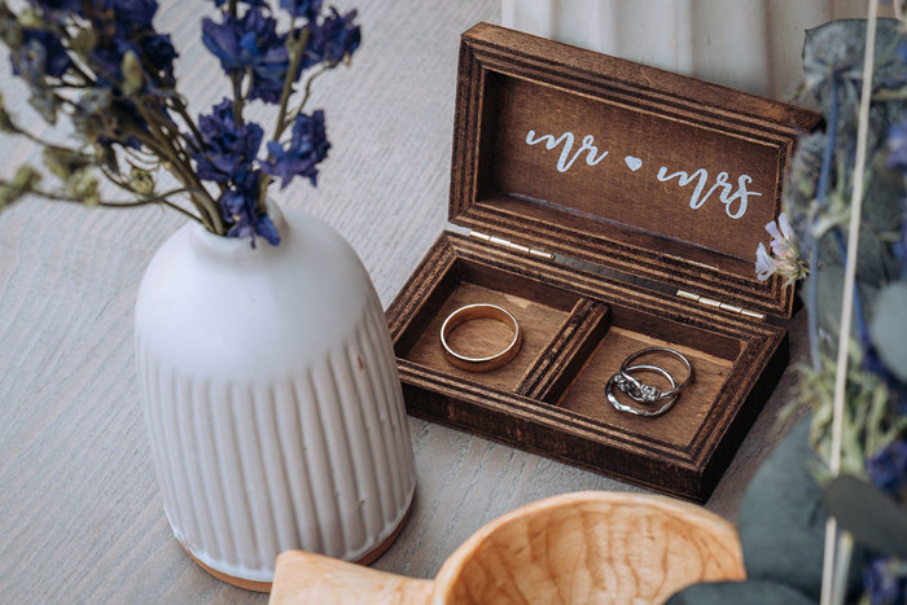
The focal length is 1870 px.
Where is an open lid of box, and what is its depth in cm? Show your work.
Pixel: (621, 166)
Endpoints: (458, 104), (771, 220)
Apparent size = sqrt((771 - 458)^2 + (220 - 104)^2) = 334 px
True size ≈ 9.0 cm
Depth = focal length * true size / apparent size = 1870 * 9.0 / 334 = 50.4 cm
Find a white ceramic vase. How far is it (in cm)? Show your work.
Pixel: (271, 399)
Endpoints: (232, 239), (305, 549)
Apparent size = sqrt((305 - 232)^2 + (549 - 239)^2) = 318 px
True size ≈ 7.3 cm
Depth = focal length * true size / apparent size = 1870 * 7.3 / 318 = 42.9 cm
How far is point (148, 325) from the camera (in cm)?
42.0
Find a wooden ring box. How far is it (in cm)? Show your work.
Pixel: (601, 257)
Endpoints: (586, 51), (621, 478)
Apparent size = sqrt((621 - 586)^2 + (478 - 51)^2) = 428 px
True size ≈ 11.6 cm
Depth = focal length * true size / apparent size = 1870 * 11.6 / 428 = 50.7 cm
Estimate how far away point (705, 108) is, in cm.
47.8
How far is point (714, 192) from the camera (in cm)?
49.9
